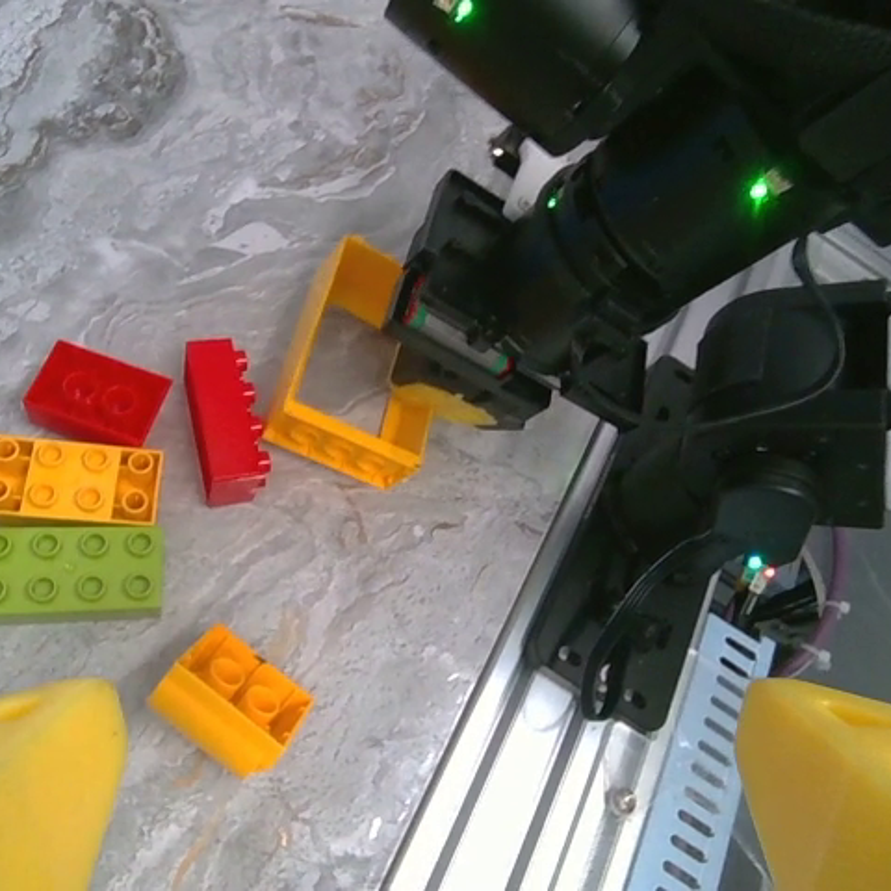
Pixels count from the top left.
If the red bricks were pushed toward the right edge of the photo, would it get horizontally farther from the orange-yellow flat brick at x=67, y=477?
yes
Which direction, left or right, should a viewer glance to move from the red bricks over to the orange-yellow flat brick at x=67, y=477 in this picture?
left
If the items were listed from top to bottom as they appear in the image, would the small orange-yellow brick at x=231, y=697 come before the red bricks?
no
